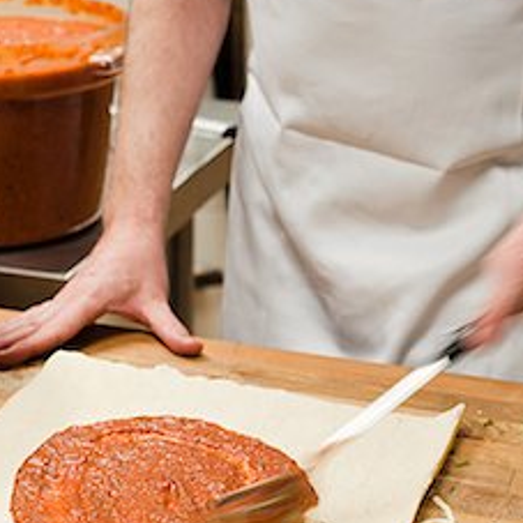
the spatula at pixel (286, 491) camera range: 2.05 m
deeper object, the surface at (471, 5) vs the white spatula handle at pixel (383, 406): the surface at (471, 5)
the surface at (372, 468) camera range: 2.21 m
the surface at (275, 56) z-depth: 2.62 m
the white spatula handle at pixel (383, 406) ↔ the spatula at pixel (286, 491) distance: 0.12 m
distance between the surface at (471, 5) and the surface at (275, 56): 0.25 m
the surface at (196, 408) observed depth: 2.31 m
